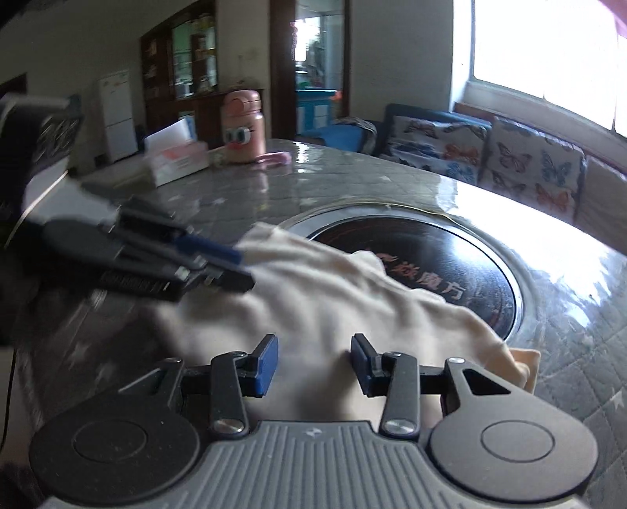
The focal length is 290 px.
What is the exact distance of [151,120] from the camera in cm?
365.7

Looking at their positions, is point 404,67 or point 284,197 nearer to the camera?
point 284,197

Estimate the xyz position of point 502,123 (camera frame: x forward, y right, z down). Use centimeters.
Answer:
(129.0, 111.6, -87.3)

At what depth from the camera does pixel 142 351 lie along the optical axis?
193 mm

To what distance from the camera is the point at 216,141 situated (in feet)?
10.23

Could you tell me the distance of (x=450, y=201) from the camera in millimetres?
429

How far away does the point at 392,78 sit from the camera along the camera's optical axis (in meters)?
1.71

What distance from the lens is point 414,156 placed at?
1548mm

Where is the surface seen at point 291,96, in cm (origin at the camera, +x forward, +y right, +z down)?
(253.5, -22.1, -175.8)

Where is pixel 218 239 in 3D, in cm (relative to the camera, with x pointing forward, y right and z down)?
(32.3, -11.0, -3.7)

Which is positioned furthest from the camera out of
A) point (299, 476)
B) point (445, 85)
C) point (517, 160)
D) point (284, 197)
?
point (445, 85)

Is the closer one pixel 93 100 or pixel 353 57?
pixel 353 57

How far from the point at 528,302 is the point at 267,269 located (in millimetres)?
260

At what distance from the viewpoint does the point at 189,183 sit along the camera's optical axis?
484 millimetres

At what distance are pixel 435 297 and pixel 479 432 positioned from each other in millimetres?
192

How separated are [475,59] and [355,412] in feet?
9.54

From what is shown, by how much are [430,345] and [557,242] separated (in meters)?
0.38

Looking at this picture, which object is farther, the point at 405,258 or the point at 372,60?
the point at 372,60

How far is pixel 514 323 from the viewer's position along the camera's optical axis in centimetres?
21.9

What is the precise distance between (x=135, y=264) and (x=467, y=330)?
0.688ft

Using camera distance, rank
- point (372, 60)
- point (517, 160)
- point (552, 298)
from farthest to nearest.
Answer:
point (372, 60), point (517, 160), point (552, 298)

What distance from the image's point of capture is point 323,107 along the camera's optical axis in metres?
3.35

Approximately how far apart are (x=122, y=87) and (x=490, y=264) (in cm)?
496.6
